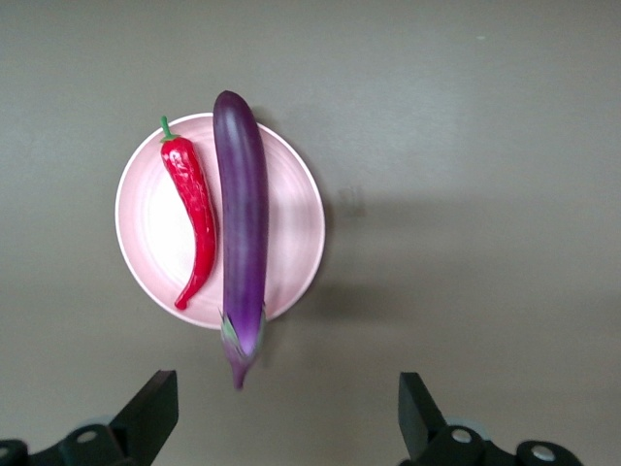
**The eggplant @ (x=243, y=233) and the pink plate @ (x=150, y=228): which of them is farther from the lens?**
the pink plate

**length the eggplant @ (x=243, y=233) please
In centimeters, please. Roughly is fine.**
23 centimeters

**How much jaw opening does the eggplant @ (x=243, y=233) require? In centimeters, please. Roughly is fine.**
4 centimeters

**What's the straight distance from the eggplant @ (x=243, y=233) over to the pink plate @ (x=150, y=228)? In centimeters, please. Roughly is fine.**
12 centimeters

